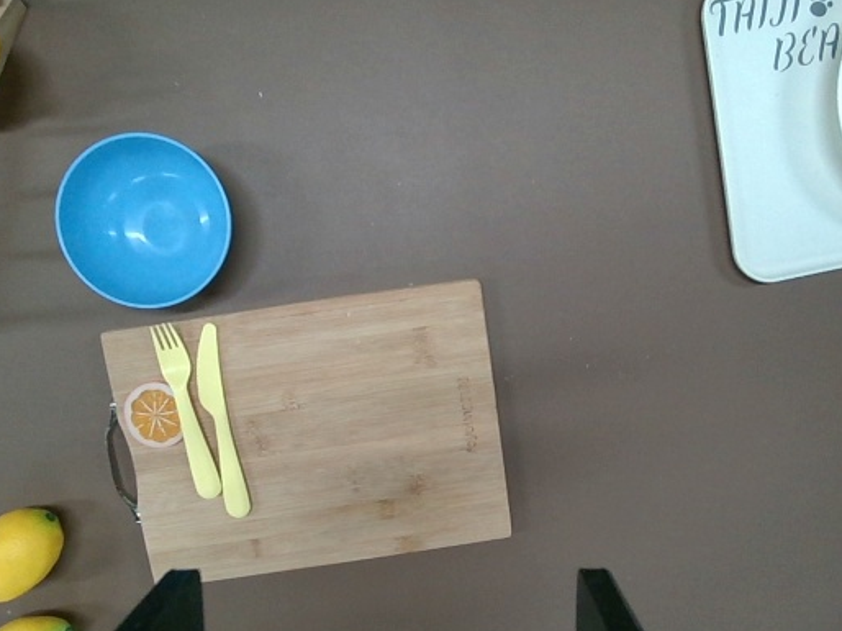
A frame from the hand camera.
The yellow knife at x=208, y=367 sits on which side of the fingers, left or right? left
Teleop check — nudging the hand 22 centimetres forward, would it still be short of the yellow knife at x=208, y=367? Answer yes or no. yes
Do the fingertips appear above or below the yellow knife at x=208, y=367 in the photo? below
